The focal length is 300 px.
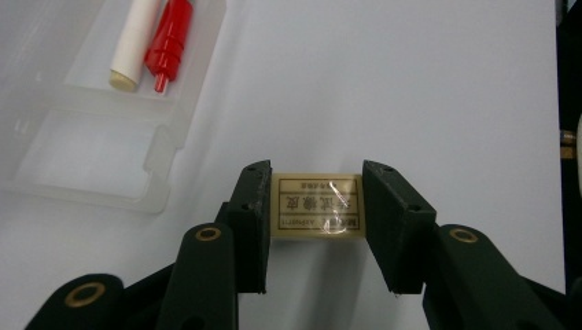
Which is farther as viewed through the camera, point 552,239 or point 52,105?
point 52,105

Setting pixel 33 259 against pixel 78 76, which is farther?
pixel 78 76

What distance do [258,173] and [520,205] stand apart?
0.363 feet

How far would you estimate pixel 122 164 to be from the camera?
130 millimetres

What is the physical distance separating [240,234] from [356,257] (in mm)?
59

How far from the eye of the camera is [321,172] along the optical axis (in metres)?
0.128

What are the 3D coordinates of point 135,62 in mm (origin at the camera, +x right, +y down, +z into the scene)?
(-72, -48, 137)

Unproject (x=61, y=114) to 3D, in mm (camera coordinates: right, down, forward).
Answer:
(-108, -24, 139)

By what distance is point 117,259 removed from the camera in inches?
4.55

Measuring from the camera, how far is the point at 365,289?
11.2cm

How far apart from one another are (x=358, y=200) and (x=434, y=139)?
6.2cm

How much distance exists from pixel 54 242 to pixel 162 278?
0.083m

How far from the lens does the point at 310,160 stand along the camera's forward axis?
0.427ft

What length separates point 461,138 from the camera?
13.4 centimetres

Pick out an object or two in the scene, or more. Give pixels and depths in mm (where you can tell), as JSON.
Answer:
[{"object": "white table", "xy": [424, 103], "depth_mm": 140}, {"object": "red pen", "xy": [168, 41], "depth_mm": 141}, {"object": "small cream rectangular eraser", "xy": [316, 204], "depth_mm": 94}, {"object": "clear plastic pencil case", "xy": [103, 158]}, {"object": "white stick", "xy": [133, 41], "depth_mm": 140}]

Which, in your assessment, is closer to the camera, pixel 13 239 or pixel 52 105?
pixel 13 239

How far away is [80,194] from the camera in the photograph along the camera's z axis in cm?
12.5

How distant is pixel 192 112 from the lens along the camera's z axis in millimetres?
139
